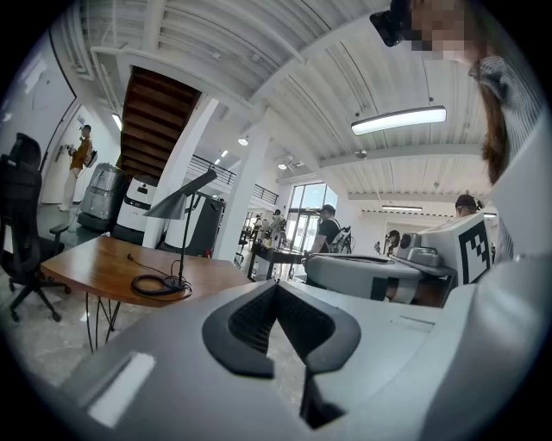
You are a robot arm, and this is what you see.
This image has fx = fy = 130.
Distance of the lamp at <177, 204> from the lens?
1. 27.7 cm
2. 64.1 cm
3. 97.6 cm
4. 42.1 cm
4.
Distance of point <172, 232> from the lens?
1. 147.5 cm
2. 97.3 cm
1.
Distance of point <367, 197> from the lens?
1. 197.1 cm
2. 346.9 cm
2.
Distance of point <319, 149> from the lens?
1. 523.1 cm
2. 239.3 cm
2.
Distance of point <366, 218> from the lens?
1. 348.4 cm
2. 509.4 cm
2.
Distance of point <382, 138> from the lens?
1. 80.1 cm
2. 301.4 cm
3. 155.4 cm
3.
